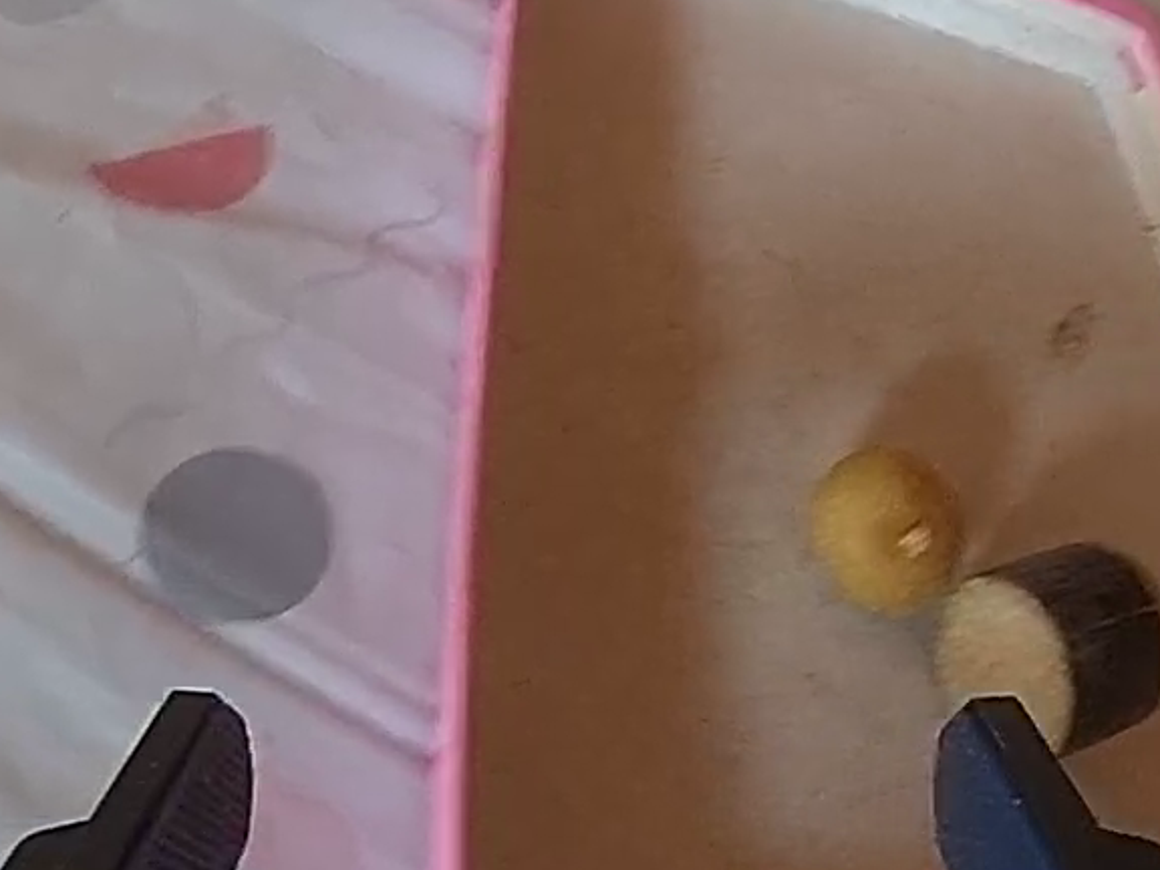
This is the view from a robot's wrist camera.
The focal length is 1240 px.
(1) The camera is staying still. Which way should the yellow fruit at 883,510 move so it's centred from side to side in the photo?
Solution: Left
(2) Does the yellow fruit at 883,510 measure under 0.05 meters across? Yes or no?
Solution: Yes
